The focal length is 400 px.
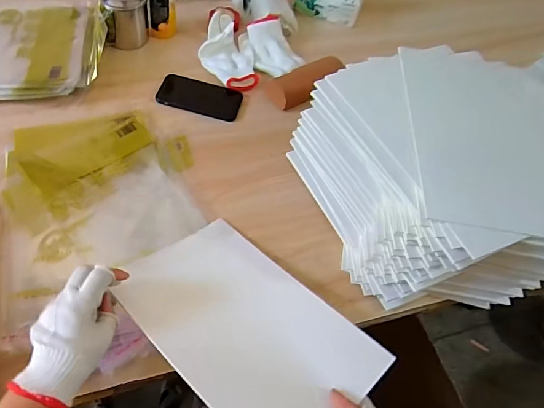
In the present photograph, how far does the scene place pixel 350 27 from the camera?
90.2cm

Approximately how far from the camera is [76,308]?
36.4 cm

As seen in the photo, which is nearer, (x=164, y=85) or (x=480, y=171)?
(x=480, y=171)

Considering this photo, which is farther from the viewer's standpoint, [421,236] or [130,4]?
[130,4]

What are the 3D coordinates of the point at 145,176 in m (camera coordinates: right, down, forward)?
(-0.199, -0.044, 0.604)

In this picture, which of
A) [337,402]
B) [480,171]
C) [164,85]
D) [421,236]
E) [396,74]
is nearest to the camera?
[337,402]

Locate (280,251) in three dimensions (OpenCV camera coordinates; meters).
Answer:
(0.009, 0.071, 0.597)

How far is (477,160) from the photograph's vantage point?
0.643 metres

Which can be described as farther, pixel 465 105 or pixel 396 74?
pixel 465 105

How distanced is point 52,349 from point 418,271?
0.416m

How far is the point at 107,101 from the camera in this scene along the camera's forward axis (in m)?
0.665

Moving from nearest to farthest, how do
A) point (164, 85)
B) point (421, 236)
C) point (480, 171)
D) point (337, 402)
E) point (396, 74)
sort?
point (337, 402) < point (421, 236) < point (396, 74) < point (480, 171) < point (164, 85)

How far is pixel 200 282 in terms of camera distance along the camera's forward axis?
1.742 feet

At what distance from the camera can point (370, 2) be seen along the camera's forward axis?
0.967m

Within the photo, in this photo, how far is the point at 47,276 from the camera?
1.593ft

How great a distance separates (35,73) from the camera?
64.0 centimetres

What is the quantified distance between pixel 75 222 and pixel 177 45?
0.441m

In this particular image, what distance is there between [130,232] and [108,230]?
1.21 inches

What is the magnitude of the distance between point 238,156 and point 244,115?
0.310 feet

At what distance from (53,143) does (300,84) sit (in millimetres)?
437

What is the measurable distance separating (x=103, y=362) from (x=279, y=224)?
0.314 m

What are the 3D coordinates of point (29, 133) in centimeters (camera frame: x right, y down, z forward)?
(-39.0, -11.5, 59.0)

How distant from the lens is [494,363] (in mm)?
1401
